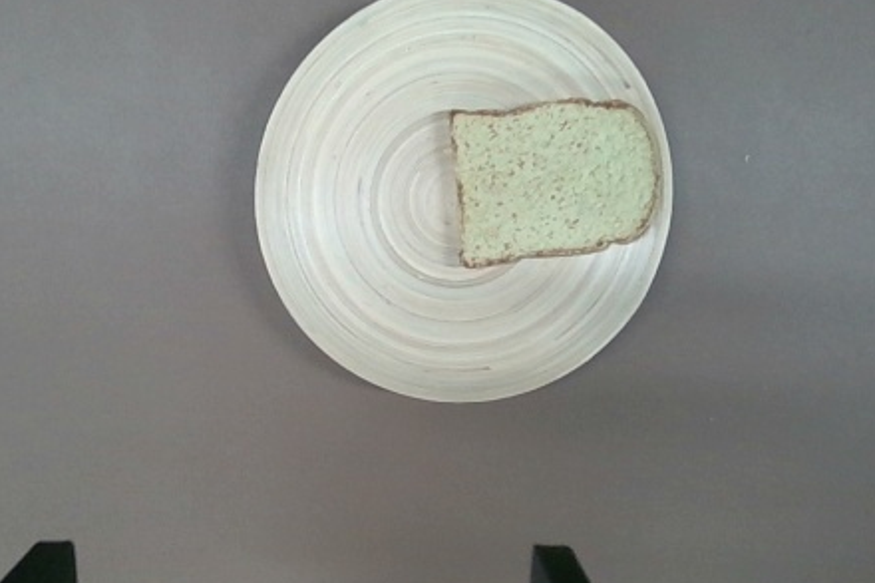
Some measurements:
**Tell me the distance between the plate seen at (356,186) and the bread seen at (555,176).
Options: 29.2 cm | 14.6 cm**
14.6 cm

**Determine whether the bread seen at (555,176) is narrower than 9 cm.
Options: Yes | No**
No

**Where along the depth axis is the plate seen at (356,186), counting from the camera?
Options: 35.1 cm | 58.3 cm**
58.3 cm

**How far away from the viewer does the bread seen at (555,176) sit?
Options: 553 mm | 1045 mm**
553 mm

